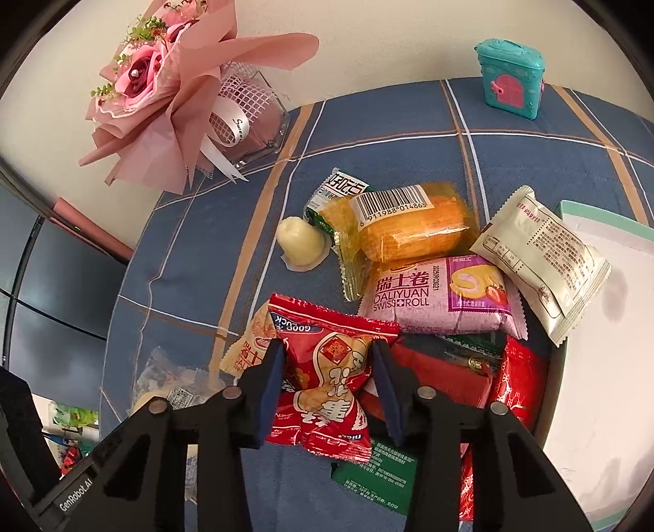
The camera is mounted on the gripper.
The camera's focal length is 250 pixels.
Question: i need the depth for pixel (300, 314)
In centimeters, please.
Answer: Roughly 12.3 centimeters

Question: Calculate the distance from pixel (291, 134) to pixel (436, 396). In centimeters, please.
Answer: Roughly 38.0 centimeters

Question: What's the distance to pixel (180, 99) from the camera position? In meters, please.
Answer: Roughly 0.159 meters

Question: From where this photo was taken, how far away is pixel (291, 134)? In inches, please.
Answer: Roughly 13.1 inches

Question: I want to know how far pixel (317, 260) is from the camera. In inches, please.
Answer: Roughly 8.7 inches

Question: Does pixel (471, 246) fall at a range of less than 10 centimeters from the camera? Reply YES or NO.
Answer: NO

